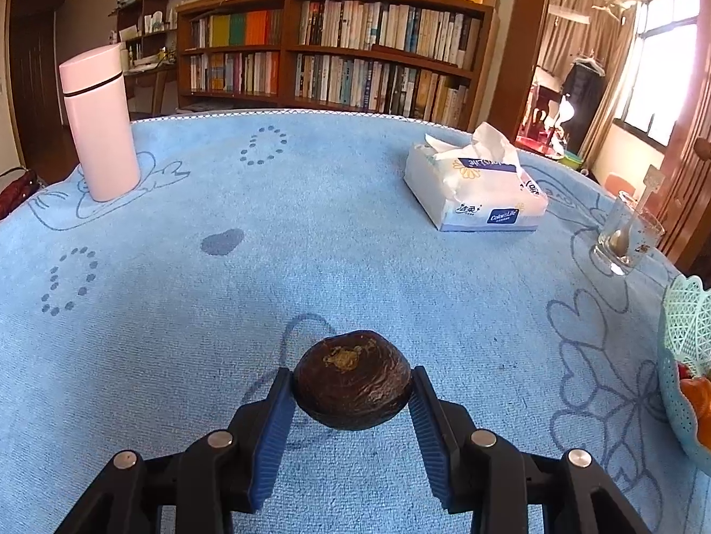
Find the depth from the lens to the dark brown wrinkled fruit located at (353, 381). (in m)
The depth is 0.108 metres.
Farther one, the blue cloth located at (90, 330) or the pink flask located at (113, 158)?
The pink flask sits farther back.
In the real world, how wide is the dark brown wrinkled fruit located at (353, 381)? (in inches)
I'd say 1.6 inches.
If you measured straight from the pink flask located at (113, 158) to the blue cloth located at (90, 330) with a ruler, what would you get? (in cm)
Around 19.4 centimetres.
